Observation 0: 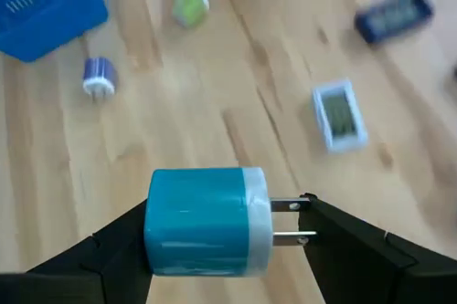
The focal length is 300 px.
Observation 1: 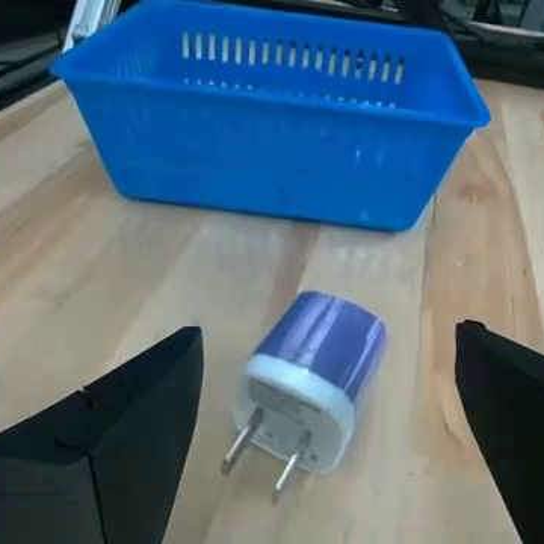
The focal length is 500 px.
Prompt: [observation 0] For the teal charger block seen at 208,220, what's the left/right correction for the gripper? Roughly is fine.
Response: 1 cm left

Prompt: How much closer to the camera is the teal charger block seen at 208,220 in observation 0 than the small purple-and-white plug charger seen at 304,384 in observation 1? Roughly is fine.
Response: 3 cm

